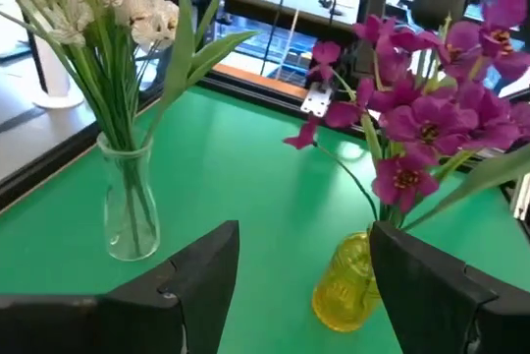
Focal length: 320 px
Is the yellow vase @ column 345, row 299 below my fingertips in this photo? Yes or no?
Yes.

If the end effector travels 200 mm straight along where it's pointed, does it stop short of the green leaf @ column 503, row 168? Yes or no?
No.

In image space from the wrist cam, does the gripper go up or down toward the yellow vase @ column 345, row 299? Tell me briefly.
That's a move down.

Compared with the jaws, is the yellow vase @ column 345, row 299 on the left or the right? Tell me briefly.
Right!

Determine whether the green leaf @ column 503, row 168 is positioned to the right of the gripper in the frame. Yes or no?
Yes.

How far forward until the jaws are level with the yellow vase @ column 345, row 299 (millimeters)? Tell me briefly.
153 mm.

